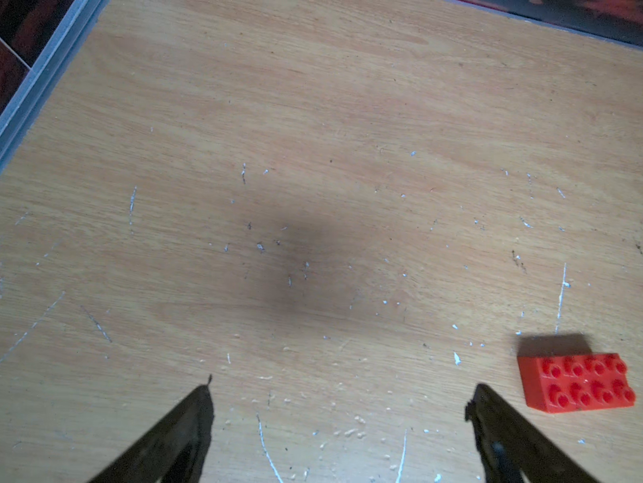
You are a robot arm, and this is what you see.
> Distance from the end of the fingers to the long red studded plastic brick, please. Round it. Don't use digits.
Nineteen centimetres
